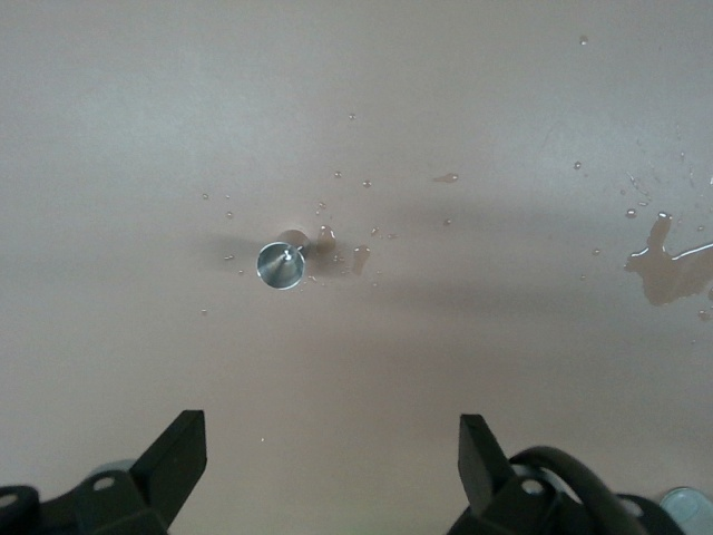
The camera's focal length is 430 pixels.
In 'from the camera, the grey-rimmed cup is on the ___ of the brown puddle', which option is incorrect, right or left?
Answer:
right
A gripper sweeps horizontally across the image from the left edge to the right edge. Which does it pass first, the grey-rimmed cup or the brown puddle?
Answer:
the grey-rimmed cup
